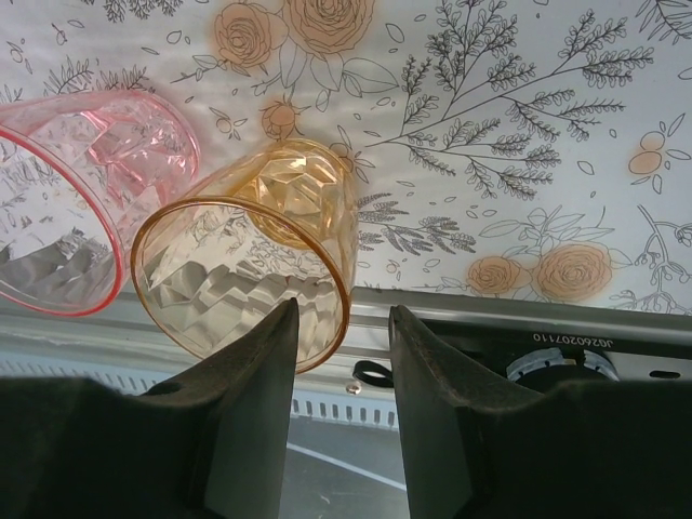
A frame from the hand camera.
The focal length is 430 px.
Operator: The surface at x=268, y=53 is it farther from camera than the surface at x=201, y=398?
A. No B. Yes
Robot: B
Operator: The surface at x=240, y=140 is it farther from camera than the surface at x=590, y=60?
A. No B. Yes
Robot: B
Operator: The surface at x=468, y=296 is it farther from camera than the surface at x=90, y=157?
A. No B. Yes
Robot: B
Operator: Please report the distance between the lens and the surface at x=183, y=329.
A. 3.9 in B. 6.9 in
Robot: B
